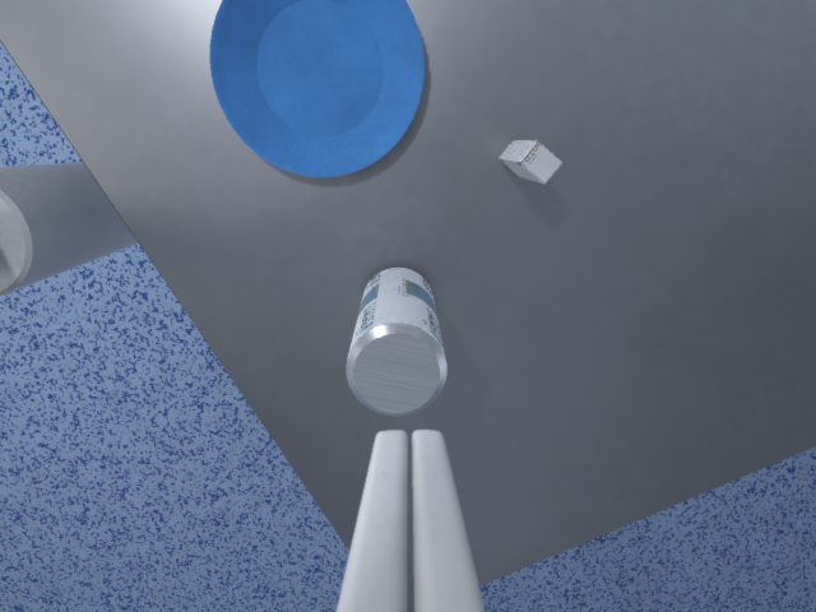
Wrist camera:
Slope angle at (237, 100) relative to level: 25 deg
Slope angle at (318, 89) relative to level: 0 deg
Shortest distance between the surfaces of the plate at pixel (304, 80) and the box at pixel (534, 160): 0.065 m
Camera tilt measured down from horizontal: 73 deg
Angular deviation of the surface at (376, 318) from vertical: 0 deg
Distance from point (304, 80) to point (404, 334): 0.198 m
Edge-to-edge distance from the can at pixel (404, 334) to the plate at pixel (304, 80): 0.073 m
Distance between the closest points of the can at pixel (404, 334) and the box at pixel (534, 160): 0.099 m
